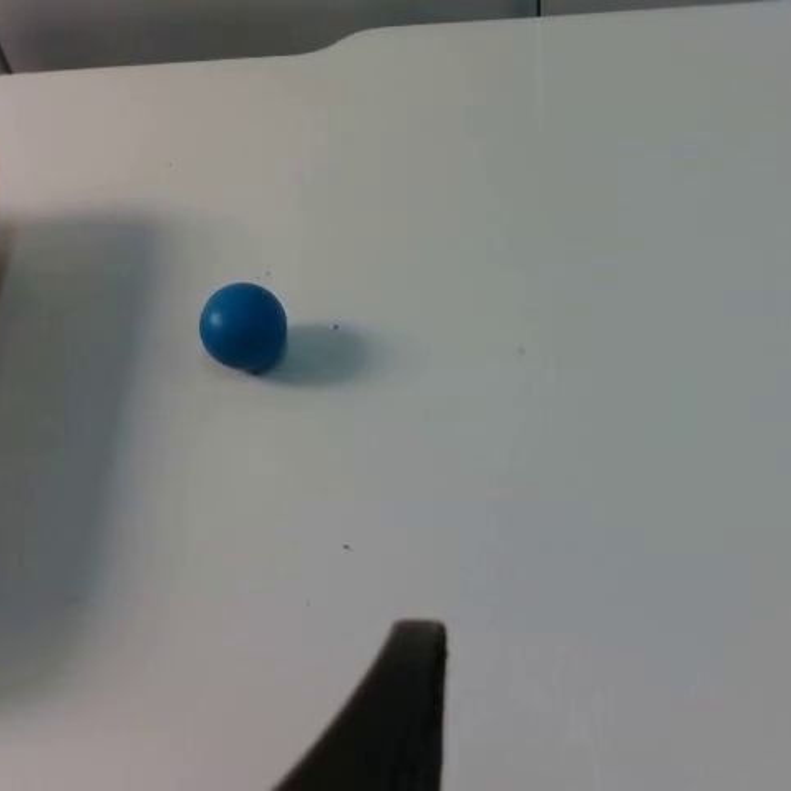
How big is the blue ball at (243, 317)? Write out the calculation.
True size ≈ 4.2 cm
Edge pixels: (243, 284), (243, 369)
Size in the image = 369 − 284 = 85 px
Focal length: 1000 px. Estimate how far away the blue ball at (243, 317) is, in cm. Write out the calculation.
Depth = focal length × true size / size in the image = 1000 × 4.2 / 85 = 49.4 cm
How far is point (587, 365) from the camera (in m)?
0.513
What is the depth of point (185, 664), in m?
0.413
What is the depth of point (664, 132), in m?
0.639
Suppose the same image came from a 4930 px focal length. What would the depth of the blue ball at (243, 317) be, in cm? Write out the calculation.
Depth = focal length × true size / size in the image = 4930 × 4.2 / 85 = 243.6 cm
